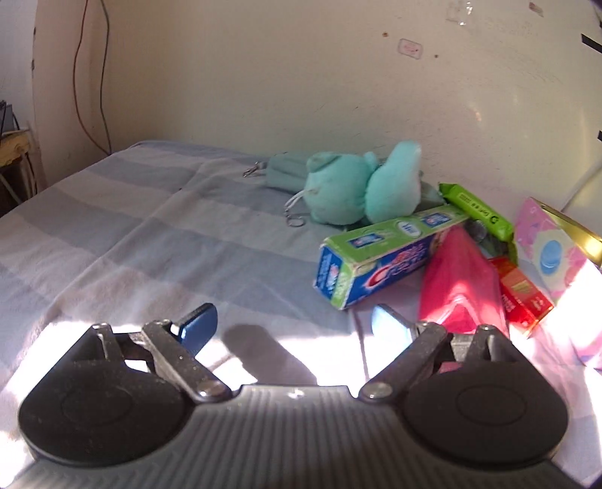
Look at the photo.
- What's the distance from my viewpoint to the clip at (252, 169), in millimetres?
- About 351 mm
- is the red box at (523, 293) closer than 110 mm to the camera
Write 1 for yes and 0 for no.
- 0
- The green packet at (478, 211) — depth, in millimetres?
- About 249 mm
- Depth to the spot at pixel (385, 56), please. In millimetres, please.
- About 305 mm
- Depth reading at the toothpaste box at (380, 256), in millimetres?
- About 177 mm
